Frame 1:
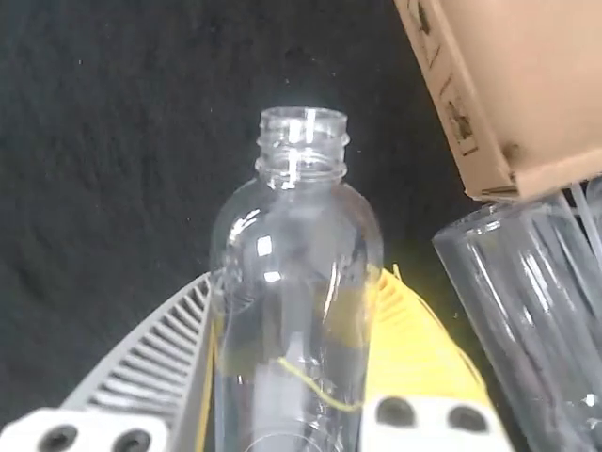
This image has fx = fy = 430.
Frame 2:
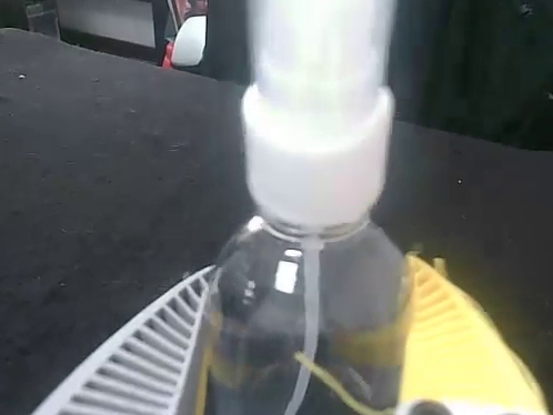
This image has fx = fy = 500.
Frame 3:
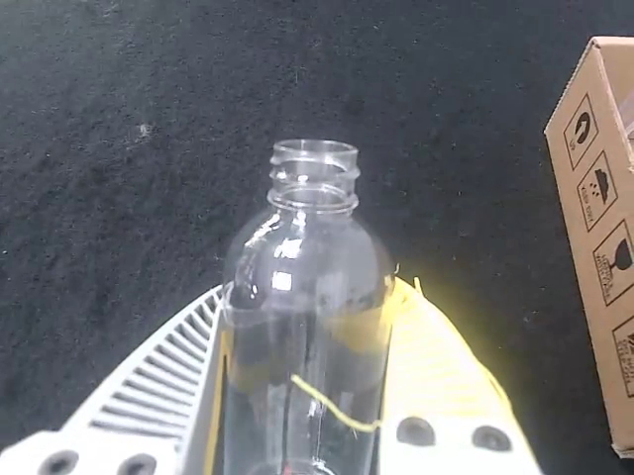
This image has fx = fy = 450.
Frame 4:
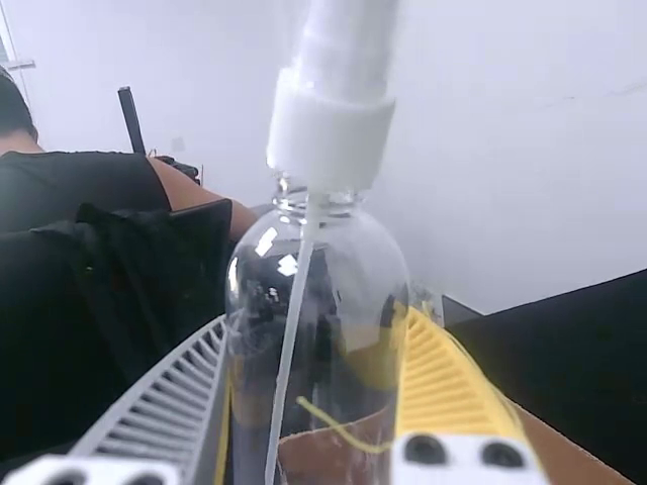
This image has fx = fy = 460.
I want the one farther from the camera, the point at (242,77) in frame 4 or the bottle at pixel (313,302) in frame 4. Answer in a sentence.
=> The more distant is the point at (242,77) in frame 4.
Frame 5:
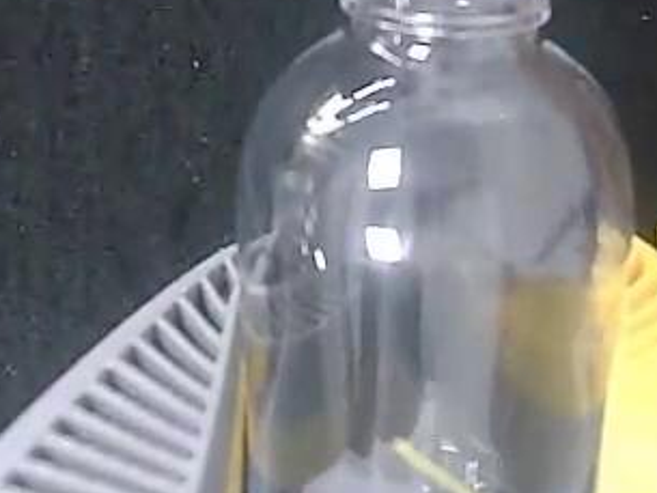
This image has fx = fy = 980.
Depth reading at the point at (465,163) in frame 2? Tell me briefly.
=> Around 331 mm.
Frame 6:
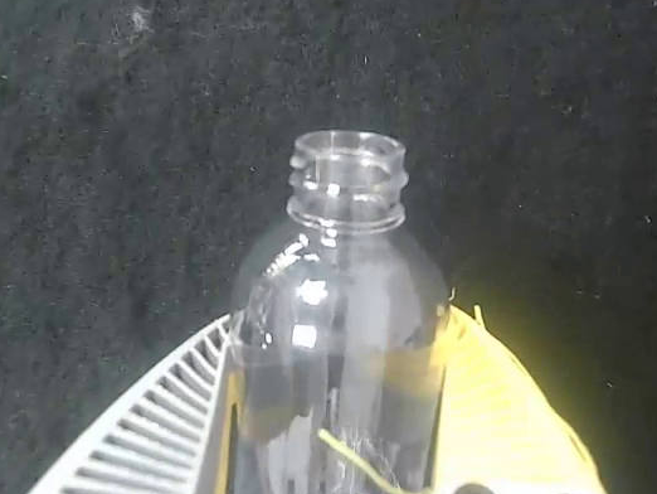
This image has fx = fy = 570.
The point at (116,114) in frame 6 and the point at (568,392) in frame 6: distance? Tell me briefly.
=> Around 158 mm, point to point.
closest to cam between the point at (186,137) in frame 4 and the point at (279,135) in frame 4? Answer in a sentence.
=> The nearer one is the point at (279,135) in frame 4.
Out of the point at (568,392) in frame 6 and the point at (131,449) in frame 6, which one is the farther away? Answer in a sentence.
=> The farther one is the point at (568,392) in frame 6.
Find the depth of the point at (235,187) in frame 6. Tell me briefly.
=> Roughly 176 mm.
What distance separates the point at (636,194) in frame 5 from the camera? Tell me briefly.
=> Maybe 159 mm.
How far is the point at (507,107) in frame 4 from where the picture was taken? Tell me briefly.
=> Looks like 895 mm.
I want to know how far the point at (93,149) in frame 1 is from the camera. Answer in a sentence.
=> I'd say 195 mm.
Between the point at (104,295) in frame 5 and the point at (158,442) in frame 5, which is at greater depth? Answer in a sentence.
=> My answer is the point at (104,295) in frame 5.
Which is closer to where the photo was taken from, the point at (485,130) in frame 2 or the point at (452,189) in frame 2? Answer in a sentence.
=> The closer one is the point at (452,189) in frame 2.
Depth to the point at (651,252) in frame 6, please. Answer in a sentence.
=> It's 155 mm away.
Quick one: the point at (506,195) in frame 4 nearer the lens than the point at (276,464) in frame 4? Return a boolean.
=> false
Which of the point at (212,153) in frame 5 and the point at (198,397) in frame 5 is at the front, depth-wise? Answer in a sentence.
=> It looks like the point at (198,397) in frame 5 is nearer.
